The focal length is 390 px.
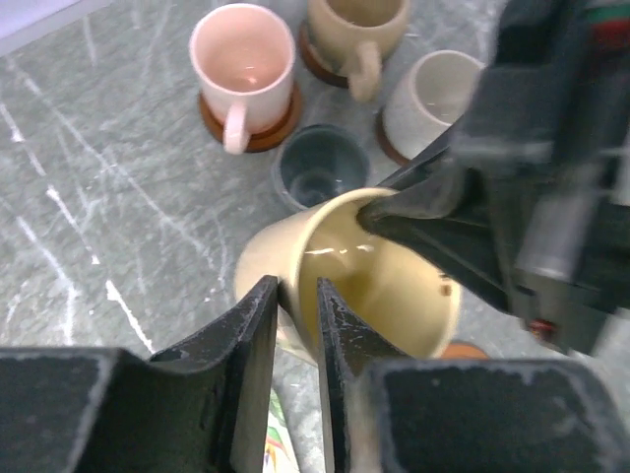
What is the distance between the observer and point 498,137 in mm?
69

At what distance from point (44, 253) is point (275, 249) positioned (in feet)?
1.066

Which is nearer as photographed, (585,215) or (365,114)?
(585,215)

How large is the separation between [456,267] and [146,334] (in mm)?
320

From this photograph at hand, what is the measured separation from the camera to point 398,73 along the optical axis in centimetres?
44.5

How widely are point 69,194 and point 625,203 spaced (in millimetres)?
445

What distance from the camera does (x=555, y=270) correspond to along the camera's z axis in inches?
2.46

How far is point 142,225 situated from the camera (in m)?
0.390

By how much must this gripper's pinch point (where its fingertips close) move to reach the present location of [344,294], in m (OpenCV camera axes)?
(0.016, 0.012, 0.068)

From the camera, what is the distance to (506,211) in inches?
3.21

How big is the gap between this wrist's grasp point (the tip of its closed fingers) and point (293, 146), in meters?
0.211

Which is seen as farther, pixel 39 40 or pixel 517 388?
pixel 39 40

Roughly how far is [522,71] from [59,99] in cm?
47.0

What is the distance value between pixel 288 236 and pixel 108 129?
341 mm

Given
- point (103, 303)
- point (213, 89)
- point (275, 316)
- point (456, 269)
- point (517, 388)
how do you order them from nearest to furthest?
point (517, 388)
point (275, 316)
point (456, 269)
point (213, 89)
point (103, 303)

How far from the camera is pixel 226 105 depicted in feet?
1.113

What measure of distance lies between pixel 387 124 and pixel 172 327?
29.1 cm

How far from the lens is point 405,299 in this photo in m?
0.195

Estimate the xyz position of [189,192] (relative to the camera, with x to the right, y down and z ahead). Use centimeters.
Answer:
(-12.9, -4.8, 40.0)

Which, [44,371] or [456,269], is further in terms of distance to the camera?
[456,269]

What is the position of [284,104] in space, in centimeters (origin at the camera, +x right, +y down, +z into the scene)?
(-2.9, -13.3, 38.1)

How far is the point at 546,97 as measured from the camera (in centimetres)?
6.7

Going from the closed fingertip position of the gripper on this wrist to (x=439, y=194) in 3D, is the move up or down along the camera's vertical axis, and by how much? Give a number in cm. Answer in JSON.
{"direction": "up", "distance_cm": 3.1}

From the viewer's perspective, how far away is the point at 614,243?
0.063 meters

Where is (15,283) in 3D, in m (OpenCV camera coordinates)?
(-0.290, 0.043, 0.370)

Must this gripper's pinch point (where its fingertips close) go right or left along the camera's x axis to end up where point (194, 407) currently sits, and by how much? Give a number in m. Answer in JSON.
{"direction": "left", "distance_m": 0.017}

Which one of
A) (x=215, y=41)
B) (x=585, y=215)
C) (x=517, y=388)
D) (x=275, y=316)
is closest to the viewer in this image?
(x=517, y=388)
